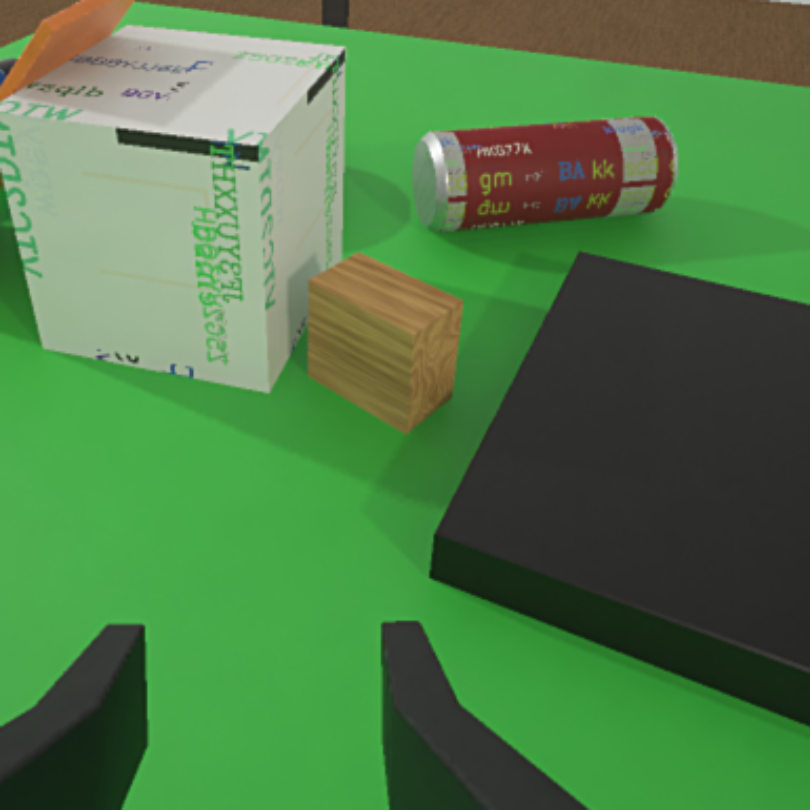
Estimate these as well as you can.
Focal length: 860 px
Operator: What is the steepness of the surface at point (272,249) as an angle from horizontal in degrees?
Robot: 90 deg.
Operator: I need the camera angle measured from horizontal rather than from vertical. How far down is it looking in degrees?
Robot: 40 deg.
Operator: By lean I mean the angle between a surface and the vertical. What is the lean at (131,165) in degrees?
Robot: 0 deg.
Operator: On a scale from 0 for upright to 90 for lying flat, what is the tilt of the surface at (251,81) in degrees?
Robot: 90 deg.
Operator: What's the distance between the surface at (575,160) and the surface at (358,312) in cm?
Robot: 18.4 centimeters.
